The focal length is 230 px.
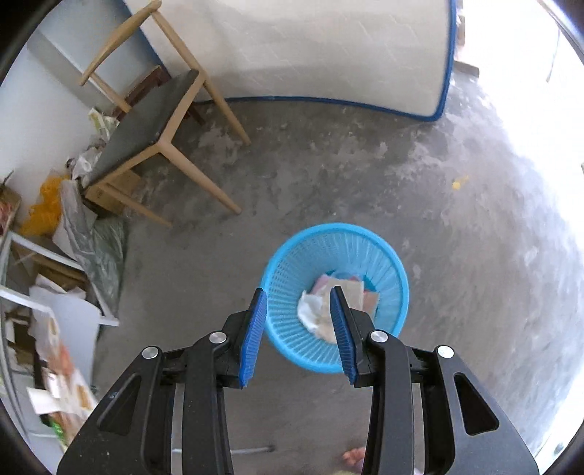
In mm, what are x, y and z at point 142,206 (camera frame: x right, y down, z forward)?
(-595, -128, 693)

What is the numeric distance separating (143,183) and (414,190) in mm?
1331

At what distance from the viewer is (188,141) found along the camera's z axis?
3.318ft

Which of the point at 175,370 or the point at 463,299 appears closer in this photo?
the point at 175,370

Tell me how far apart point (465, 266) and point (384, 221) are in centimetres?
26.7

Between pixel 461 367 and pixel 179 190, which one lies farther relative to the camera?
pixel 179 190

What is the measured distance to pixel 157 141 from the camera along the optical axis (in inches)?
15.45

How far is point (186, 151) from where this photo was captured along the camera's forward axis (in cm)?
98.4

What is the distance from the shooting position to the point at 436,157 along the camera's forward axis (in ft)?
1.963

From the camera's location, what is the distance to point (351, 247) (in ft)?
1.395

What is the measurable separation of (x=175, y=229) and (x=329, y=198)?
62.1cm

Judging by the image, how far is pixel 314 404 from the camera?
46.7 cm

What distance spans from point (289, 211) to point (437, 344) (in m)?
0.563

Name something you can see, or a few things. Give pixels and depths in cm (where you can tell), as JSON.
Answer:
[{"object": "blue mesh basket", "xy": [292, 272]}, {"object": "wooden chair", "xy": [145, 124], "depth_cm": 40.5}, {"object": "yellow scrap", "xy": [456, 182], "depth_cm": 55.4}]

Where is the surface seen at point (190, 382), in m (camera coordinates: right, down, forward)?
(-0.033, 0.043, 0.052)

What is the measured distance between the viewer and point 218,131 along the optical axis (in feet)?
3.132

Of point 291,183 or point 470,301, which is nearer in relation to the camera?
point 470,301

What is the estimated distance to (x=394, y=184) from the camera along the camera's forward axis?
0.612 m
